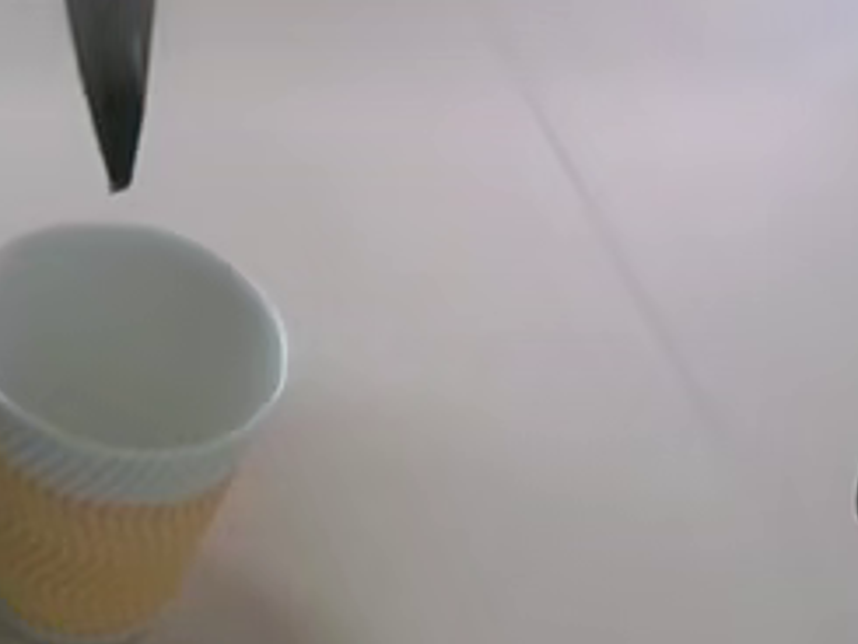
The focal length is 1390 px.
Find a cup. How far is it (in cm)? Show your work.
Pixel: (120, 348)
Endpoints: (122, 225), (122, 642)
Size in pixels = 642 - 225 = 417 px
Real size: about 10.5 cm
Depth = focal length * real size / size in pixels = 1390 * 10.5 / 417 = 35.0 cm
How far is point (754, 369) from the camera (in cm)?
50.5
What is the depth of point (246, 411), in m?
0.315
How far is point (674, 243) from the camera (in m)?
0.550
